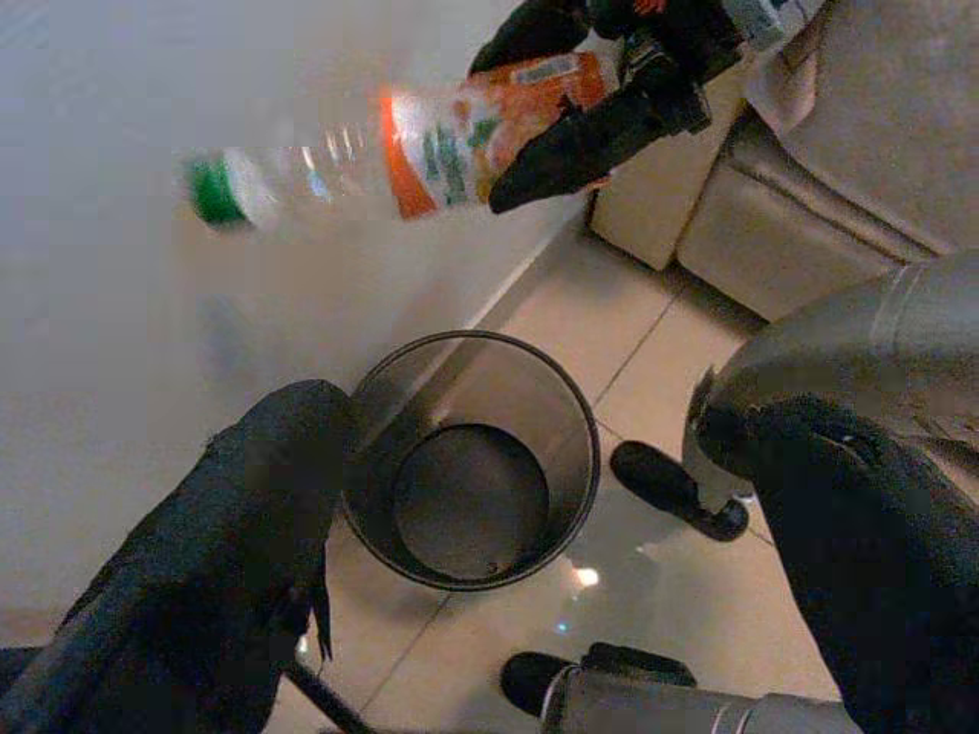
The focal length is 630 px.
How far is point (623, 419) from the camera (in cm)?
87.0
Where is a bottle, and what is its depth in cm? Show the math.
Location: (433, 152)
Opposite edges: (393, 91), (419, 216)
Size in pixels = √((419 − 393)² + (216 − 91)²) = 128 px
True size ≈ 5.0 cm
Distance = focal length × true size ÷ size in pixels = 630 × 5.0 ÷ 128 = 24.6 cm
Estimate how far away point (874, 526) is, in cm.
7.1
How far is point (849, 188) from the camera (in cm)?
67.5
